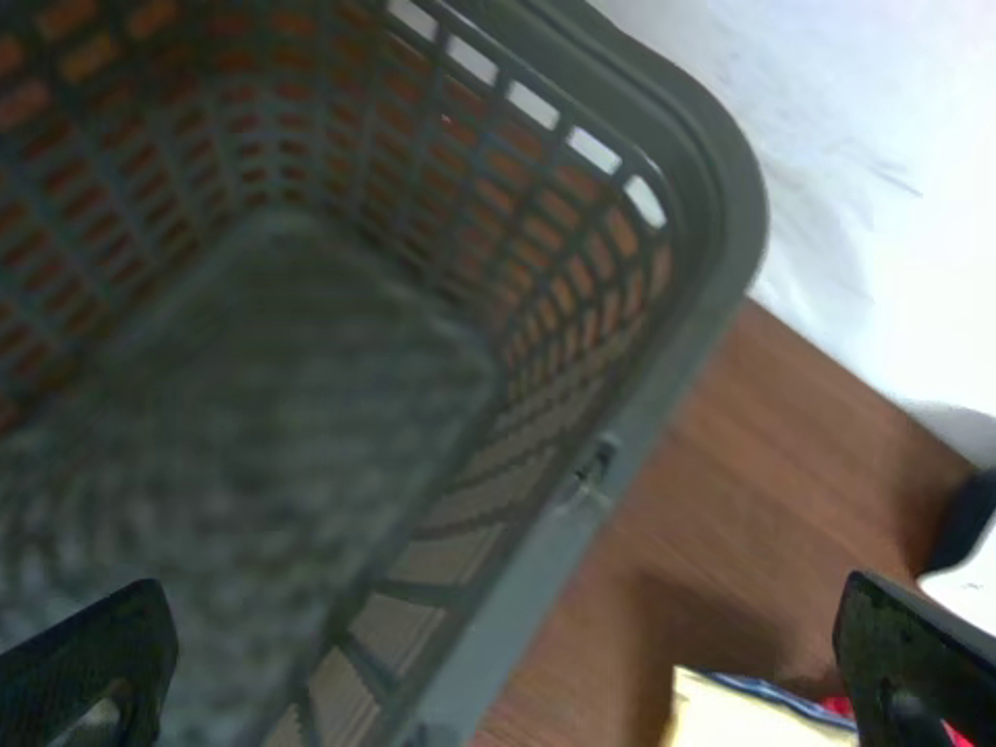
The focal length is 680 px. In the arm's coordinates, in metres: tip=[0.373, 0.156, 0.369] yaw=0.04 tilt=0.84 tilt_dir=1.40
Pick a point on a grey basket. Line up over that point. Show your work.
Grey basket: pixel (303, 258)
Where the gripper would land: (373, 623)
Error right in the picture ~ -0.069 m
Error up in the picture ~ 0.248 m
Picture right, in the arm's axes = (cos(yaw), sin(yaw)) = (cos(0.04), sin(0.04)) = (0.999, 0.040)
Picture up, in the arm's axes = (-sin(yaw), cos(yaw)) = (-0.040, 0.999)
Move = error right * picture right + error up * picture up = -0.069 * (0.999, 0.040) + 0.248 * (-0.040, 0.999) = (-0.079, 0.245) m
Target = tip + move = (0.373, 0.156) + (-0.079, 0.245) = (0.294, 0.401) m
Length of the move = sqrt((-0.079)**2 + 0.245**2) = 0.257 m
Lined up to begin with (within 0.02 m)? 0.257 >= 0.02, so no
